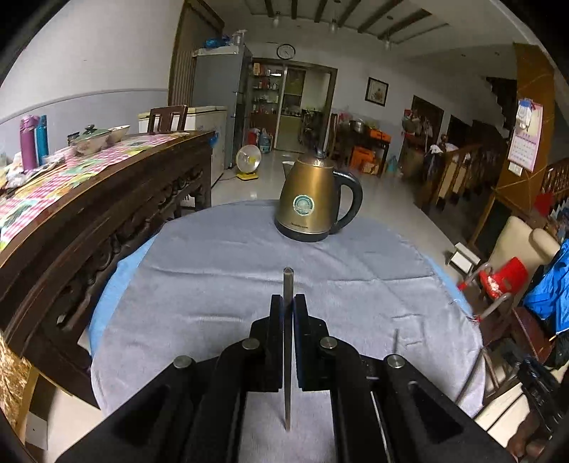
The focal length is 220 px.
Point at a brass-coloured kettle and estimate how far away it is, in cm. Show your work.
Location: (309, 203)
Edges: (313, 241), (326, 158)
Apparent size = √((326 - 313)² + (241 - 158)²) = 84 px
True size ≈ 21.5 cm
Depth = focal length × true size / apparent size = 220 × 21.5 / 84 = 56.3 cm
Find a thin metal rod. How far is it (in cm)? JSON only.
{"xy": [287, 306], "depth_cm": 12.1}
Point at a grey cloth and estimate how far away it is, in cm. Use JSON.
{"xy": [208, 277], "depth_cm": 41.9}
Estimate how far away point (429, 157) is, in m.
2.392
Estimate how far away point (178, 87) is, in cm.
185.7
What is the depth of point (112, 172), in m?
0.320
